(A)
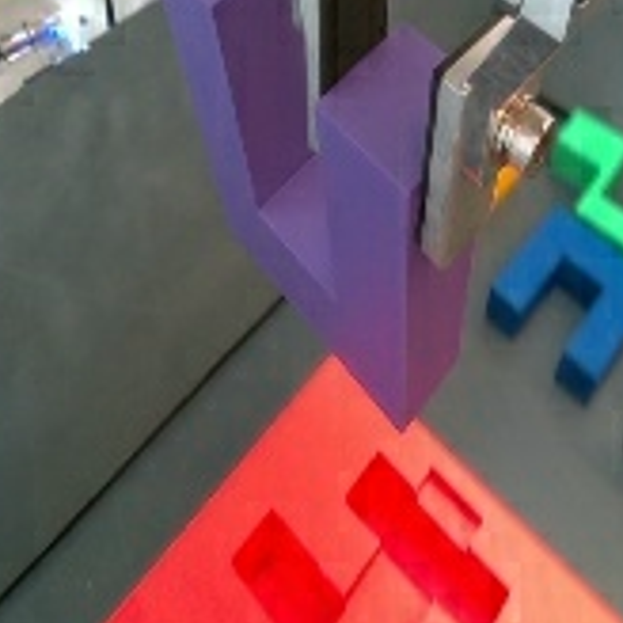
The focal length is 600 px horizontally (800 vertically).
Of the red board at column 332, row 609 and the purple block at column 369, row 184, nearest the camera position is the purple block.
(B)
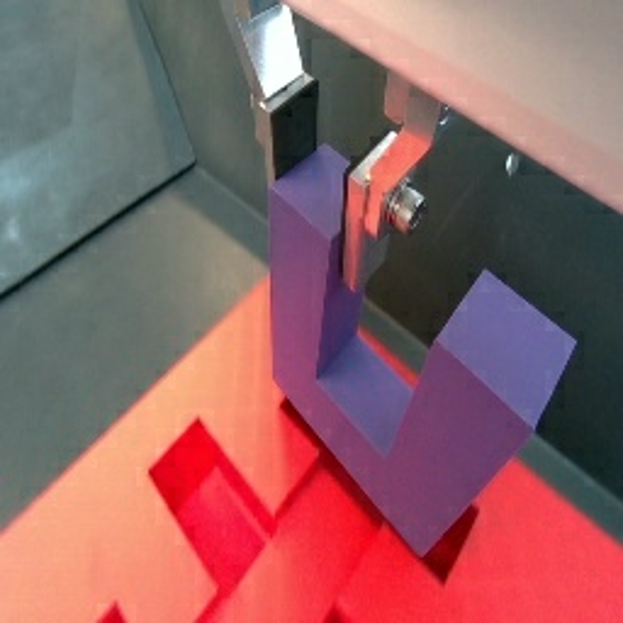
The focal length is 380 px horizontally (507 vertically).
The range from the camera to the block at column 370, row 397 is 17.6 centimetres.
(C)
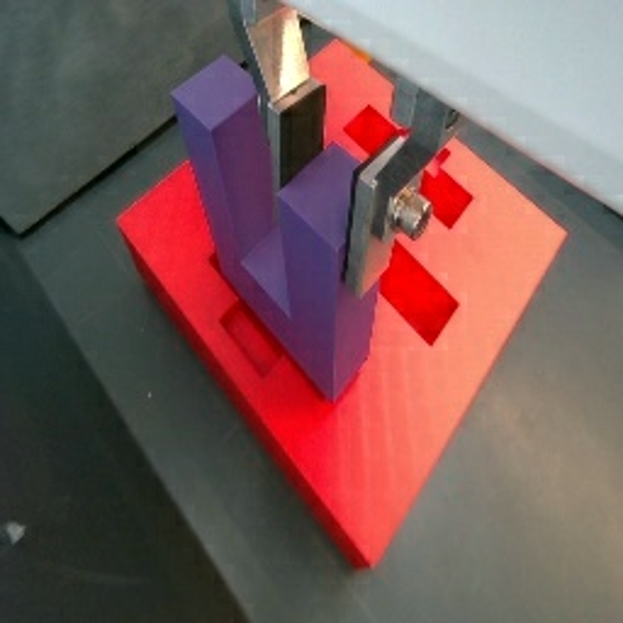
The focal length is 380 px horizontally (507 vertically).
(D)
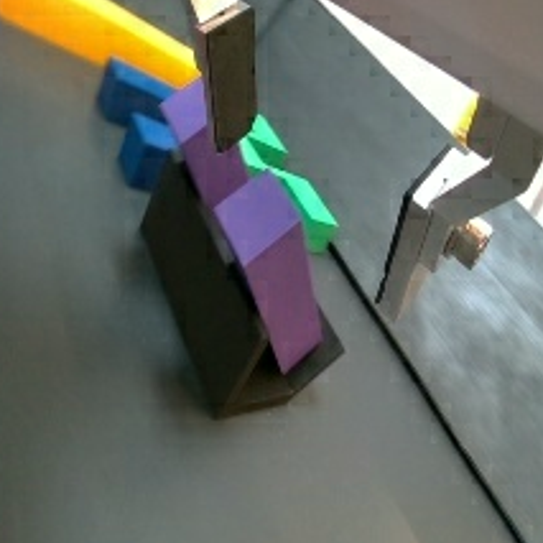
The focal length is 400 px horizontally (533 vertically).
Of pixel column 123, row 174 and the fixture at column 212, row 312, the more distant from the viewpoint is pixel column 123, row 174.
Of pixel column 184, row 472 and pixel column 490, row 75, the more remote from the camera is pixel column 184, row 472.
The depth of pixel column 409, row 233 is 10.6 centimetres.
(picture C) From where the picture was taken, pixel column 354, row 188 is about 11.6 centimetres away.
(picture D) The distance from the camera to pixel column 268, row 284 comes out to 18.6 centimetres.
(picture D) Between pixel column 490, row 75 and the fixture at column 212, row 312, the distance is 17.0 centimetres.
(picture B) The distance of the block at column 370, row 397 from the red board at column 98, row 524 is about 14.1 centimetres.
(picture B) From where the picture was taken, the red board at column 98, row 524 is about 18.5 centimetres away.
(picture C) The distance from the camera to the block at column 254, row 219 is 20.7 centimetres.
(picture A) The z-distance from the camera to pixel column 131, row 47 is 45.0 centimetres.
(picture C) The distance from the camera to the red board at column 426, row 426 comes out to 21.8 centimetres.
